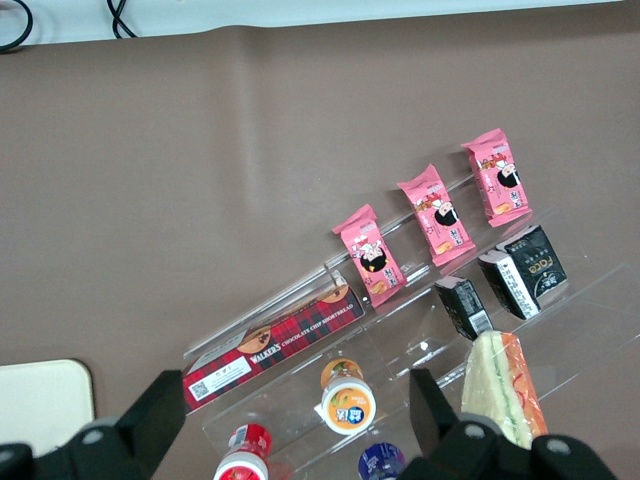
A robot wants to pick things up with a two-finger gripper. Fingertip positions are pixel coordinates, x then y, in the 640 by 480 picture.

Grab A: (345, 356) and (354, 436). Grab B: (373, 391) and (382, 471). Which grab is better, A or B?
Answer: A

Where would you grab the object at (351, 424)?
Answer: [[313, 404], [380, 388]]

